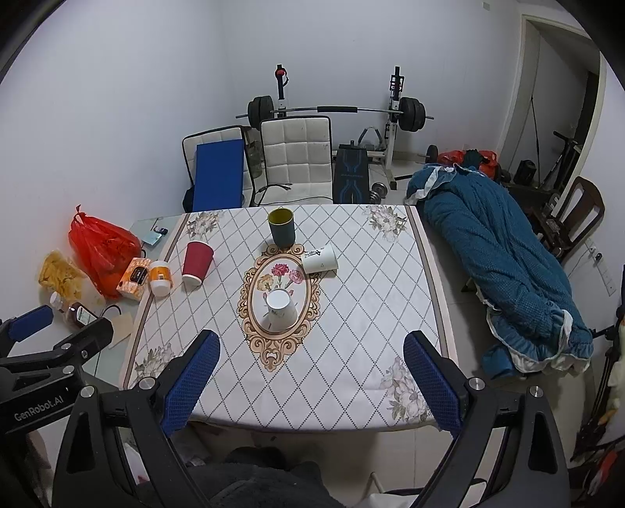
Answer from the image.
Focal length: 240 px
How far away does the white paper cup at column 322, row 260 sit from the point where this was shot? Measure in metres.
0.639 metres

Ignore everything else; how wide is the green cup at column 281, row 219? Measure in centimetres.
6.8 centimetres

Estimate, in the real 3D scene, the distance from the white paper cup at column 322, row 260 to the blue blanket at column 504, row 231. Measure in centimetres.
138.7 centimetres

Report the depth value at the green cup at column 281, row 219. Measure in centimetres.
70.7 centimetres

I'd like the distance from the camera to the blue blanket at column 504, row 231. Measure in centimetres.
120.1 centimetres

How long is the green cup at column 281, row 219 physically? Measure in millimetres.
124 millimetres

